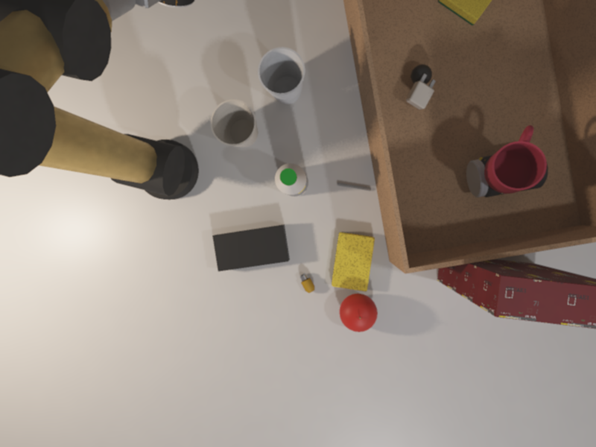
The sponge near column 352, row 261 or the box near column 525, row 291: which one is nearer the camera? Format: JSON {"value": "box"}
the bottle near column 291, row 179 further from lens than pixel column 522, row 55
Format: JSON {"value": false}
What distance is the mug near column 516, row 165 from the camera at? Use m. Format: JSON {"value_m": 0.736}
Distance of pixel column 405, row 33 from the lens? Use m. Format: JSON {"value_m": 0.832}
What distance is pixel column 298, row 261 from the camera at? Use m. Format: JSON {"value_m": 0.864}
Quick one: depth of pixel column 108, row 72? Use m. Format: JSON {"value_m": 0.881}
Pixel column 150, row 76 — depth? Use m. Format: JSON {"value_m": 0.875}
